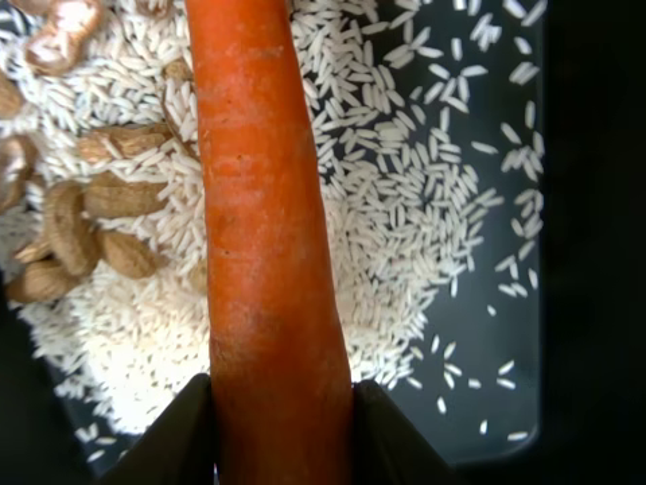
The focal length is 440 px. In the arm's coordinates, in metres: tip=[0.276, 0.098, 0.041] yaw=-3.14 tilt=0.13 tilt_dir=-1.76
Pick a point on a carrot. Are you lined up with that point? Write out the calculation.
Carrot: pixel (281, 391)
Where the gripper would land: (280, 398)
Offset right in the image ~ 0.000 m
Offset up in the image ~ 0.012 m
Image right, in the arm's axes = (cos(yaw), sin(yaw)) = (cos(-3.14), sin(-3.14)) = (-1.000, -0.002)
Image up, in the arm's axes = (-sin(yaw), cos(yaw)) = (0.002, -1.000)
Move = offset right * image right + offset up * image up = 0.000 * (-1.000, -0.002) + 0.012 * (0.002, -1.000) = (0.000, -0.012) m
Goal = tip + move = (0.276, 0.098) + (0.000, -0.012) = (0.276, 0.086) m
Distance to move = sqrt(0.000**2 + (-0.012)**2) = 0.012 m
Lined up (within 0.02 m)? 0.012 < 0.02, so yes
